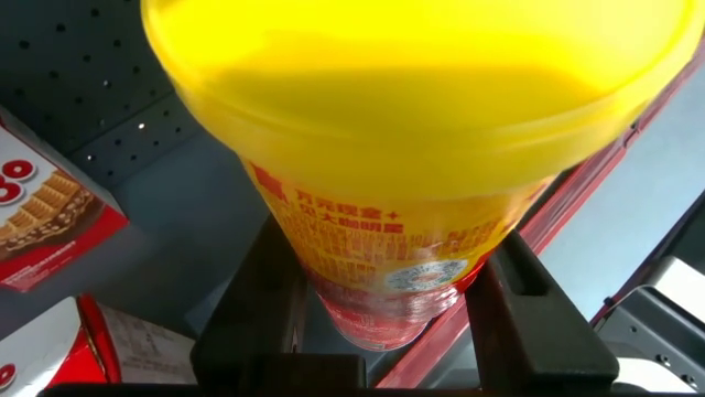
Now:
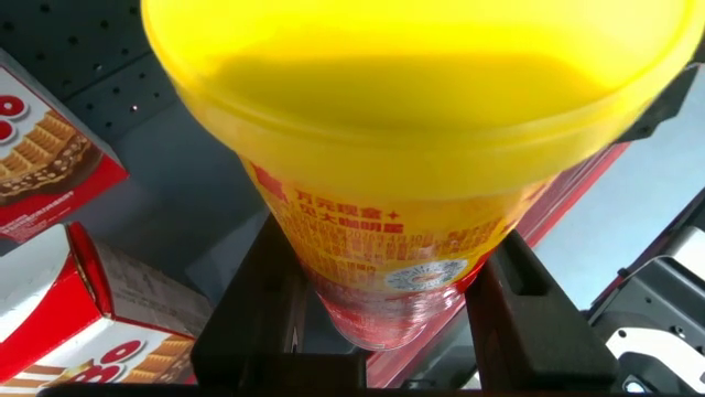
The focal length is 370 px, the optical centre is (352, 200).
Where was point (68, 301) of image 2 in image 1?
[80, 375]
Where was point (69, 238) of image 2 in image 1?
[80, 311]
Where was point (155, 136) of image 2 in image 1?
[155, 182]
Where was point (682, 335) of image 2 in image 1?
[667, 364]
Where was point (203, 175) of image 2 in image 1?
[201, 221]
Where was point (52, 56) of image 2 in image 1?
[58, 116]
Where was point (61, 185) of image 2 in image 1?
[64, 236]
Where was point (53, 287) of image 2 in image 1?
[66, 361]
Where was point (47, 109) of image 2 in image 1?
[54, 169]
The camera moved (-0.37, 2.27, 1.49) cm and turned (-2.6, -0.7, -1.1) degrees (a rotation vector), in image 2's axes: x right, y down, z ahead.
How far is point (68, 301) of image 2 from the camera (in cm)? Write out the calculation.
In image 1: (80, 375)
Lens distortion: small
Without the rotation = (80, 375) rotated by (2.6, 0.7, 1.1) degrees = (89, 348)
Parallax in y = 348 - 301 = 47 px
Pixels from centre = 348 - 200 = 148 px
Depth = (focal length × move down - pixels from centre × move ahead) / parallax = (370 × 2.27 - 148 × 1.49) / 47 = (839.9 - 220.52) / 47 = 619.38 / 47 = 13.2 cm
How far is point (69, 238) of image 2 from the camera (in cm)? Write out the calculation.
In image 1: (80, 311)
Lens distortion: small
Without the rotation = (80, 311) rotated by (2.6, 0.7, 1.1) degrees = (88, 287)
Parallax in y = 287 - 238 = 49 px
Pixels from centre = 287 - 200 = 87 px
Depth = (focal length × move down - pixels from centre × move ahead) / parallax = (370 × 2.27 - 87 × 1.49) / 49 = (839.9 - 129.63) / 49 = 710.27 / 49 = 14.5 cm
